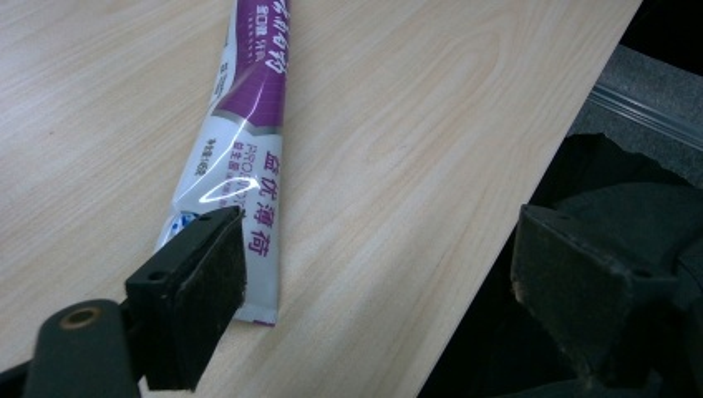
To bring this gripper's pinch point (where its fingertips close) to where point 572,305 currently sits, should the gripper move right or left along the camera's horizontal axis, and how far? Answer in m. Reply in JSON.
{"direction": "right", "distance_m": 0.035}

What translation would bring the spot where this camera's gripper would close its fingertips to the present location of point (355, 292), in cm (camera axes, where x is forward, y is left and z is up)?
(1.7, 0.8, -2.6)

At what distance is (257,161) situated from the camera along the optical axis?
12.8cm

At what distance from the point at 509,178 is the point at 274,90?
0.357 feet

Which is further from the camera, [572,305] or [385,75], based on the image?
[385,75]

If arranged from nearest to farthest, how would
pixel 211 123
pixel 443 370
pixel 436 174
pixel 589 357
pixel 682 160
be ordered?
pixel 589 357, pixel 211 123, pixel 436 174, pixel 443 370, pixel 682 160

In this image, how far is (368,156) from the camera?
16.2 centimetres

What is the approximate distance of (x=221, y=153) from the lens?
12.5cm

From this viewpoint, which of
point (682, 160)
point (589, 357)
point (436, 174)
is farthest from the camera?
point (682, 160)

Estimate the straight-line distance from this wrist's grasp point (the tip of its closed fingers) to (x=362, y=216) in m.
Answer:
0.033

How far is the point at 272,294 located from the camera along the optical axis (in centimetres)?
12.5

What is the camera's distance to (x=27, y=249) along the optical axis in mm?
129

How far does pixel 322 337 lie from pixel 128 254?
77mm

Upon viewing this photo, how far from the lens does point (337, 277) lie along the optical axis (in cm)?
13.2

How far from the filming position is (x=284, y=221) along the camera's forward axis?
0.143 metres

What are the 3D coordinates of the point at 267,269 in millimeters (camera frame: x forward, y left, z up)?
(125, 29, -24)

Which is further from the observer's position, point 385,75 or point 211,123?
point 385,75

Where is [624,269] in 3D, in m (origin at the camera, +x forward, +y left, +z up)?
(0.061, -0.046, -0.012)

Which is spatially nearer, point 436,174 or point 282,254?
point 282,254

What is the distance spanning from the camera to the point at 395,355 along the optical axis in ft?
0.393

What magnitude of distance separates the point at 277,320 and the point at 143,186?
0.261 feet

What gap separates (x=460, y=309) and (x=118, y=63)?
19.9cm

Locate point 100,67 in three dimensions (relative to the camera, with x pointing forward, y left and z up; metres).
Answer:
(0.180, 0.127, 0.067)

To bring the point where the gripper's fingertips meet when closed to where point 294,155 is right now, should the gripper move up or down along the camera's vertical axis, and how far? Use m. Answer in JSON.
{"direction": "up", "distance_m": 0.027}

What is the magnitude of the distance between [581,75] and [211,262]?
22.0 cm

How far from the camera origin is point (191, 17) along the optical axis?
20.5cm

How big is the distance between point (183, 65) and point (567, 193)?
0.287 m
